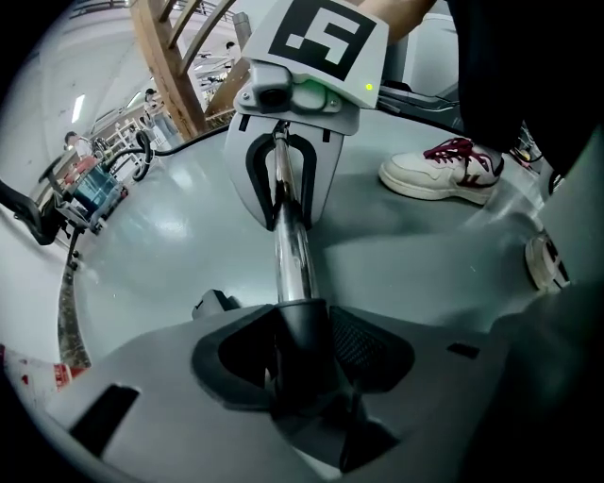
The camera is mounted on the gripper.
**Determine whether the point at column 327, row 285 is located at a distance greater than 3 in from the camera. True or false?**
true

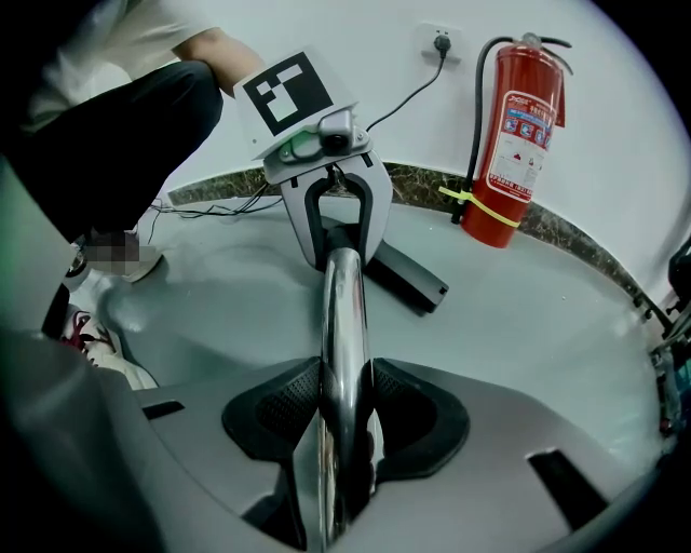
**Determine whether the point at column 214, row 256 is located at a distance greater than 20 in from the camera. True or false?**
false

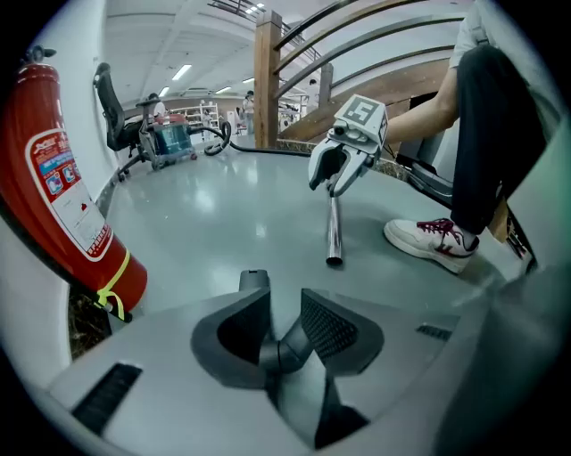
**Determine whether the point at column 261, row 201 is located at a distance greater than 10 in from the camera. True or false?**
true

